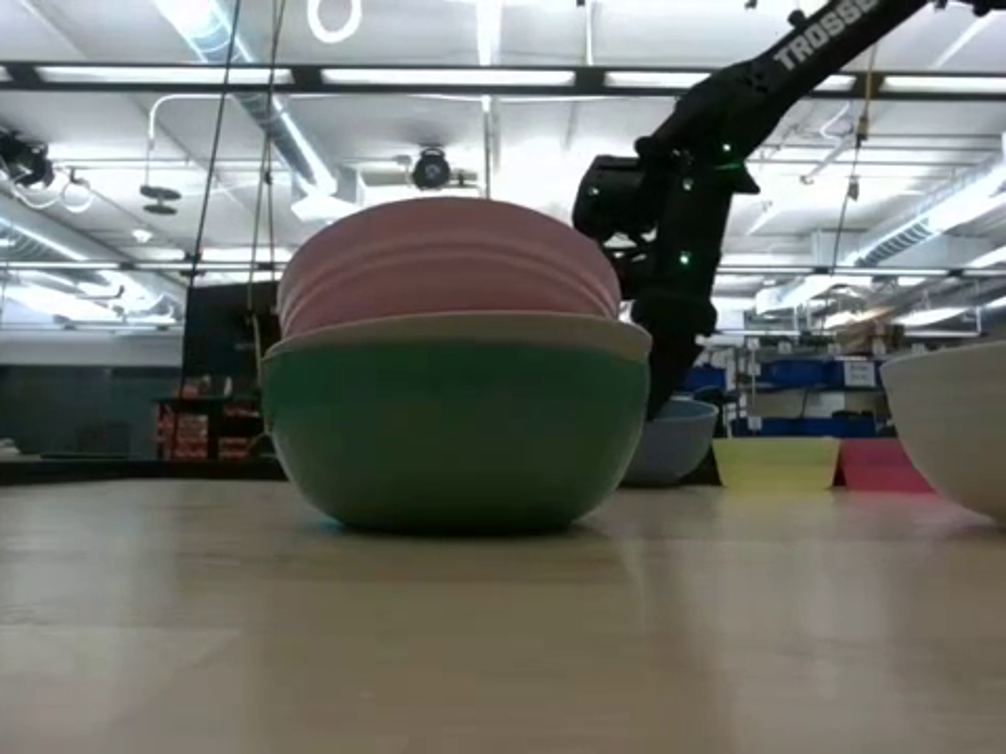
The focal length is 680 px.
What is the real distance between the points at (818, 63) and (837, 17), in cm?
3.3
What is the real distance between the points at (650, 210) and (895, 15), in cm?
22.6
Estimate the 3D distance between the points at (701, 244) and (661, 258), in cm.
3.3
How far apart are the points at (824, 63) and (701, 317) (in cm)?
23.1
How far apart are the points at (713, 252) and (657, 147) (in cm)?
9.9
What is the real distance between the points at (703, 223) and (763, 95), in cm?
10.6
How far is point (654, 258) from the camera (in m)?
0.57
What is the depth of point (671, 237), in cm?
56.2
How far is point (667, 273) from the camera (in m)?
0.56
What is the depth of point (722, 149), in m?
0.56
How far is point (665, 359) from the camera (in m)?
0.56
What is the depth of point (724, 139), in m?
0.55
